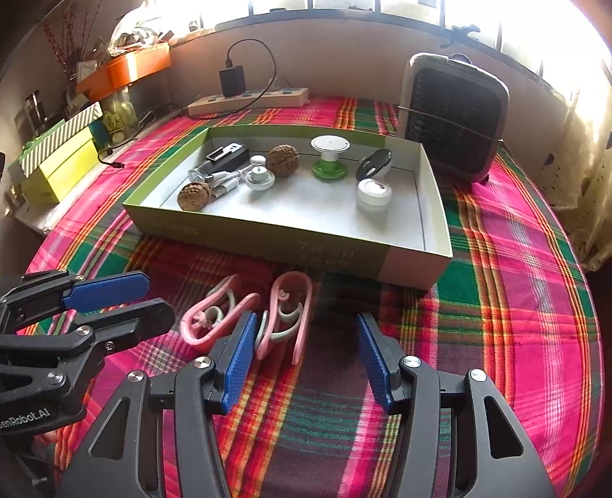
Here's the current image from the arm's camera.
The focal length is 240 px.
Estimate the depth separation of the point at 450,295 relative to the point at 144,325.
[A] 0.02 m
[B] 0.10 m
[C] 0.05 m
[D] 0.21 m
[C] 0.05 m
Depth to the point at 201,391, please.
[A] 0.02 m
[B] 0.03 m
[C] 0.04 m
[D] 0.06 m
[D] 0.06 m
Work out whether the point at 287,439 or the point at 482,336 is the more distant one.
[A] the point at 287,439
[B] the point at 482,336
[B] the point at 482,336
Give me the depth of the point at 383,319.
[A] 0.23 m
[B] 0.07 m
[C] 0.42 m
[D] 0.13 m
[D] 0.13 m
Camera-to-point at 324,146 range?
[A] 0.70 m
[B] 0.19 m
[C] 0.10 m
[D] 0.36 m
[B] 0.19 m
